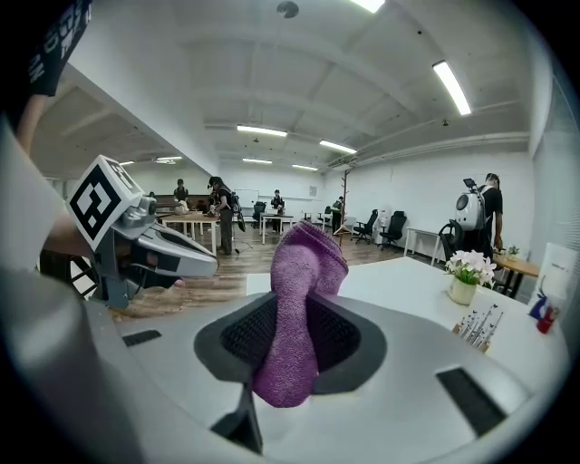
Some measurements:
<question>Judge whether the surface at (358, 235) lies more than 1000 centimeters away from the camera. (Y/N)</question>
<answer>N.</answer>
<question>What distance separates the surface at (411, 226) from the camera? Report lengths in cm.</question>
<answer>317.8 centimeters.</answer>
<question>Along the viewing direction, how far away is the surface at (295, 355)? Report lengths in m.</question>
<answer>0.089 meters or so.</answer>
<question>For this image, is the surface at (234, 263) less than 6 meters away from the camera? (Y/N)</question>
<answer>Y.</answer>
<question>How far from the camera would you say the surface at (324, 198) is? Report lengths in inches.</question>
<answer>It's roughly 267.3 inches from the lens.</answer>
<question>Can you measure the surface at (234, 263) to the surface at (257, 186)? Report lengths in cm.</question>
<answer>I'd say 476.9 centimeters.</answer>
